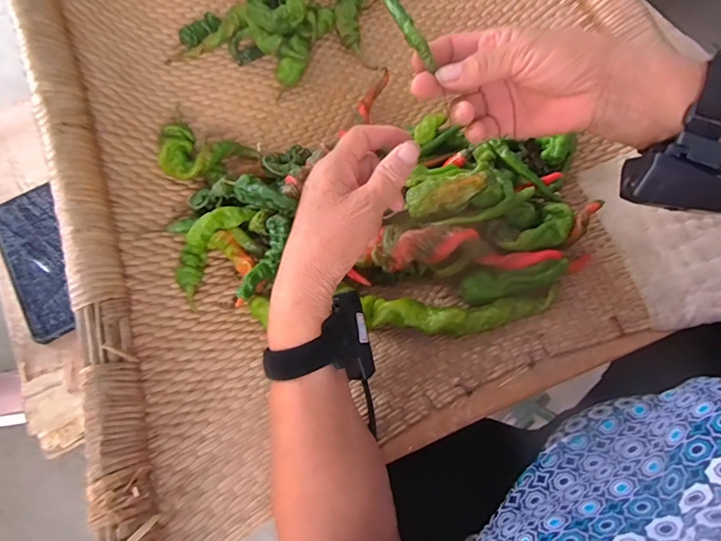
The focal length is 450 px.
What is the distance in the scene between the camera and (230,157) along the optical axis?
481mm

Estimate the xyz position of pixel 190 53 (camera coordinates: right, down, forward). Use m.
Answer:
(-0.194, -0.248, 0.509)

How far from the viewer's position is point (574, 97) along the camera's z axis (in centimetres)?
30.1

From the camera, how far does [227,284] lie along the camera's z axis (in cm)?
43.2

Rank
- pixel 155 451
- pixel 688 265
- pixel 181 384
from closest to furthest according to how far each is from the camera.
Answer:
pixel 155 451, pixel 181 384, pixel 688 265

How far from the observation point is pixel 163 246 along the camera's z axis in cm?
42.5

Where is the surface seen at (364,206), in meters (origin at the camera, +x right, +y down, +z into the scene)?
(0.002, -0.041, 0.289)

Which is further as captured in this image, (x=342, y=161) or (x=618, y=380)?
(x=618, y=380)

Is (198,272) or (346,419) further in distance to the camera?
(198,272)

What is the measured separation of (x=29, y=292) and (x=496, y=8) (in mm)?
596

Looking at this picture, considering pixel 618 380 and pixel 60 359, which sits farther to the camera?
pixel 618 380

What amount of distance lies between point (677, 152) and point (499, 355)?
0.201 meters

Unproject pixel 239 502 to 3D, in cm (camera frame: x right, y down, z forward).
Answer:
(-9.0, 17.2, 33.0)

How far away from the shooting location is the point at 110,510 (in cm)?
29.6

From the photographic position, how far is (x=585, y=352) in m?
0.396

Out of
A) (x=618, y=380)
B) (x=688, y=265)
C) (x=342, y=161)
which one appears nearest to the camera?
(x=342, y=161)

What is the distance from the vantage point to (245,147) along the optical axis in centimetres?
47.6

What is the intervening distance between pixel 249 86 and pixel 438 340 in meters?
0.359

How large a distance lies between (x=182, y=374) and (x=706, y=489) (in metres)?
0.368

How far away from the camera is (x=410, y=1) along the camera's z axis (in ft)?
1.800

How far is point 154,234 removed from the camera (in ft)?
1.390

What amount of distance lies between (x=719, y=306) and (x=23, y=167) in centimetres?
71.9

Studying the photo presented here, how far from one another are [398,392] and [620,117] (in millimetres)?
264
